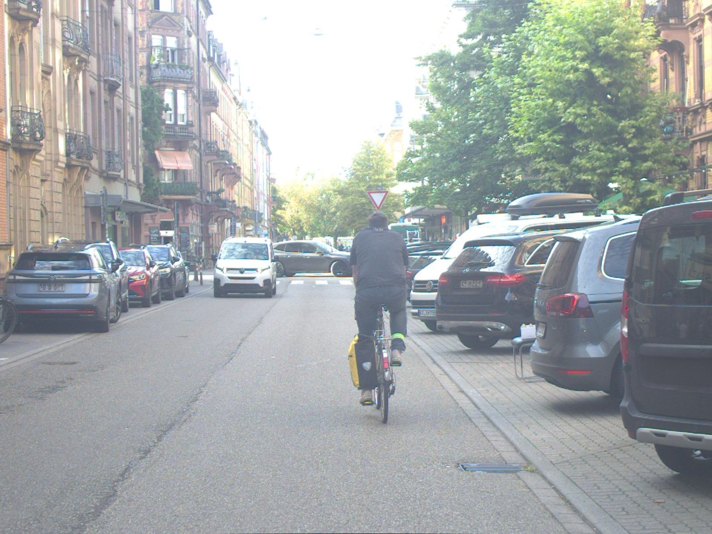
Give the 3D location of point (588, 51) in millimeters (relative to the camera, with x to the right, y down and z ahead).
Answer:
(6542, -5997, 42828)

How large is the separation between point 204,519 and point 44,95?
35991 millimetres

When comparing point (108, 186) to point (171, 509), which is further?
point (108, 186)

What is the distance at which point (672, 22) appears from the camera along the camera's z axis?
4919 cm

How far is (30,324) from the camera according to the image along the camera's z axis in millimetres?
23128

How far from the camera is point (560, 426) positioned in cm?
1290

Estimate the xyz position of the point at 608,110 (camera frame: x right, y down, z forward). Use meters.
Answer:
(7.07, -4.35, 42.73)

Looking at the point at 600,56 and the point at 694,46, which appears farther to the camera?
the point at 694,46

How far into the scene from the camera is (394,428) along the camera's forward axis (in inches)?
507

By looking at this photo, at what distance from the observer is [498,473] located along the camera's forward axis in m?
10.5

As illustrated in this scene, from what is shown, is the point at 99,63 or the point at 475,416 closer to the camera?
the point at 475,416

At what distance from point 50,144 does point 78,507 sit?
109 ft

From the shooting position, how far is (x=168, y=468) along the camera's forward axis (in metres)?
10.4

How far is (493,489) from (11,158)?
3095cm

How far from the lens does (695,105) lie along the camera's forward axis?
48215 mm

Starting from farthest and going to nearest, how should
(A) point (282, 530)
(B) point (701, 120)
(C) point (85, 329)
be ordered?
(B) point (701, 120)
(C) point (85, 329)
(A) point (282, 530)

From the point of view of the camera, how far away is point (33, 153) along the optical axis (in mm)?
41352

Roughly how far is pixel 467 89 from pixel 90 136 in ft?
51.0

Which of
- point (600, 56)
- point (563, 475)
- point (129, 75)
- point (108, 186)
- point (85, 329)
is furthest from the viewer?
point (129, 75)

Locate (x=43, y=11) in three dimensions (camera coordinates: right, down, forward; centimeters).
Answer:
(-844, -686, 4112)

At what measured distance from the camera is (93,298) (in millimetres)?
25853

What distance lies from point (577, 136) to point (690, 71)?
774cm

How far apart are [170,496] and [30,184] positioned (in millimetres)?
33287
